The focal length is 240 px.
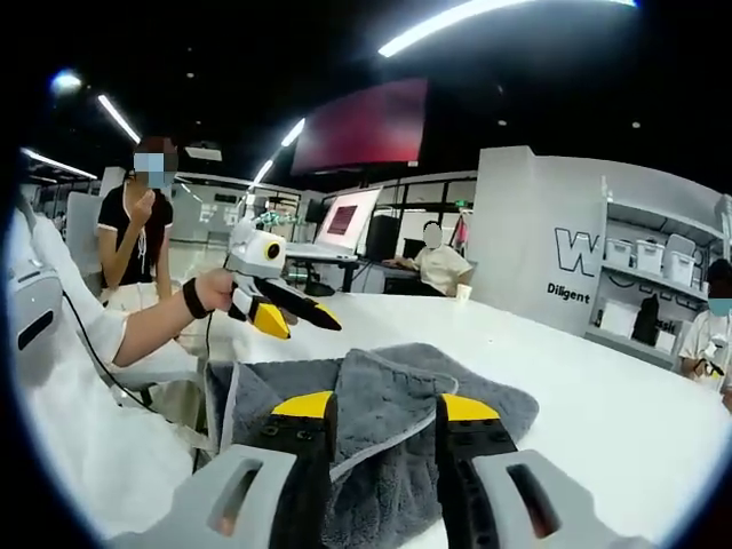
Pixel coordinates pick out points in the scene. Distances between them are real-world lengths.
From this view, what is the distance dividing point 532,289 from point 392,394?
2725 millimetres

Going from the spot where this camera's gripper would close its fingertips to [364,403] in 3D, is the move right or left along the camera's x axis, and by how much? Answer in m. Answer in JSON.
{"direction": "left", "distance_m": 0.025}

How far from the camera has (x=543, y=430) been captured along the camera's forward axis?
0.208 m

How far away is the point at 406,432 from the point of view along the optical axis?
135mm

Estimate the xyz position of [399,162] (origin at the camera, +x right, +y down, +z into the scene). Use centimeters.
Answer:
(5.9, -35.7, 63.5)

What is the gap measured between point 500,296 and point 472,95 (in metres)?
2.295

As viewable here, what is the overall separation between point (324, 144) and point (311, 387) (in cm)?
87.5

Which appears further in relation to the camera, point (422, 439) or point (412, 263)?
point (412, 263)

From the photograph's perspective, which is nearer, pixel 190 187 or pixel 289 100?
pixel 289 100

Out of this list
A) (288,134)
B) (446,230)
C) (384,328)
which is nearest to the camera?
(384,328)

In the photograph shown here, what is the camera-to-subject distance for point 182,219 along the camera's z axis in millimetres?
4144

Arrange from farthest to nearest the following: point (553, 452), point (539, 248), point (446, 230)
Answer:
point (446, 230)
point (539, 248)
point (553, 452)

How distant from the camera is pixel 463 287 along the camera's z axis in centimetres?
106.3

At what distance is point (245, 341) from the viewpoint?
0.325m

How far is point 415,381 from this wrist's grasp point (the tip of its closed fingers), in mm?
121

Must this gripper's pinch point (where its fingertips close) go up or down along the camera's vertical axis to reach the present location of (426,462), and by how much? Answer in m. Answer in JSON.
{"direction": "down", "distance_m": 0.084}

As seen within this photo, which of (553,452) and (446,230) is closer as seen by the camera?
(553,452)

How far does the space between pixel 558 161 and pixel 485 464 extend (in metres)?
3.241

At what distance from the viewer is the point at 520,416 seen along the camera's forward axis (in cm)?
21.2

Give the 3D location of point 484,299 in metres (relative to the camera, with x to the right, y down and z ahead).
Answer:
(1.277, 0.160, 2.749)

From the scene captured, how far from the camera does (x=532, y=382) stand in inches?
13.46

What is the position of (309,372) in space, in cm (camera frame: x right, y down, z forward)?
(-8.4, 10.3, 26.8)

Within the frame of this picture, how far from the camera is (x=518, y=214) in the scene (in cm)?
241.8

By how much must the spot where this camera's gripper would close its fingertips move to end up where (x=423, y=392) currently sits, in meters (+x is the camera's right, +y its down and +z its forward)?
(0.031, 0.048, 0.087)

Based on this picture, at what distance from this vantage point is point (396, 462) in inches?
5.59

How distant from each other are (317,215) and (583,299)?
134.38 inches

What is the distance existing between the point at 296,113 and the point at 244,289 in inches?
143.85
